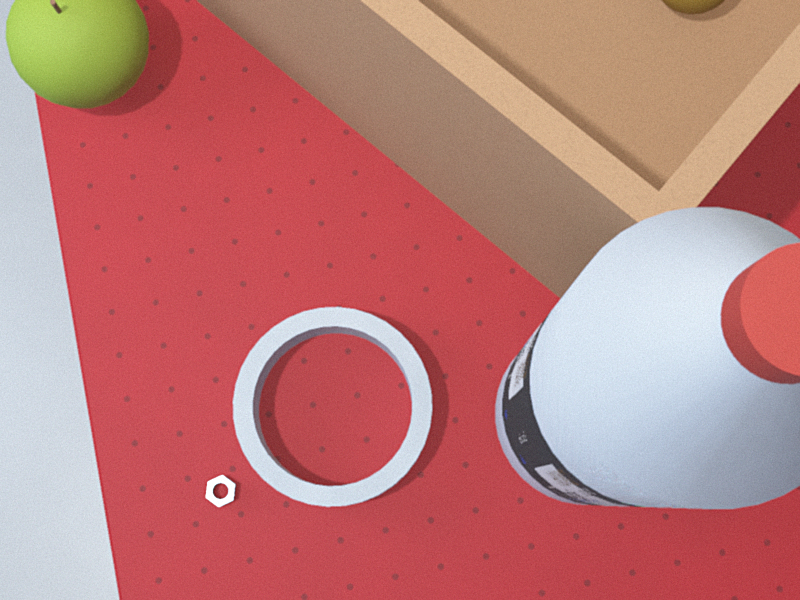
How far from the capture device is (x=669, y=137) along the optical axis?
57.3 cm

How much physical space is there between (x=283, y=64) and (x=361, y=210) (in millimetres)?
85

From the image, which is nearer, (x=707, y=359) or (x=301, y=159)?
(x=707, y=359)

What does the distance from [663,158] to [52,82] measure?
30.5 cm

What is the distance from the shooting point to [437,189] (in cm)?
55.7

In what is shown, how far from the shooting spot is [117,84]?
0.544 m

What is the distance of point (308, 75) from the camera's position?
0.553 meters

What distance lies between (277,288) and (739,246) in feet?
1.027

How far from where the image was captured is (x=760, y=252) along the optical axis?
282mm

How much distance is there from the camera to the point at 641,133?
1.881ft

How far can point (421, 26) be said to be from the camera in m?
0.407

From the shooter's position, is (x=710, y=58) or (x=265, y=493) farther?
(x=710, y=58)

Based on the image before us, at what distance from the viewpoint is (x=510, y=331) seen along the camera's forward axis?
55.9 centimetres

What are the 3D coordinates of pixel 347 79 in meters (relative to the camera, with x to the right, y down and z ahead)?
(-0.024, -0.100, 0.508)

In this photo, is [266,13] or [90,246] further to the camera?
[90,246]

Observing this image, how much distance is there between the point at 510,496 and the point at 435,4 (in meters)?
0.257

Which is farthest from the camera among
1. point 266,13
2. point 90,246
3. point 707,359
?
point 90,246

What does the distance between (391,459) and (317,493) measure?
4.5 centimetres

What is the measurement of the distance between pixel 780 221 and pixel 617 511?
0.170 metres

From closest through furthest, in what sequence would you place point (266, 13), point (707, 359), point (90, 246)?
point (707, 359) < point (266, 13) < point (90, 246)

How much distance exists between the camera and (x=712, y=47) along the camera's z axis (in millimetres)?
581

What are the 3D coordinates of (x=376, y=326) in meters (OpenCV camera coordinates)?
(-0.011, 0.013, 0.535)

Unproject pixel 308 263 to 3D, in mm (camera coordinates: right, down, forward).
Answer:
(-46, -18, 565)
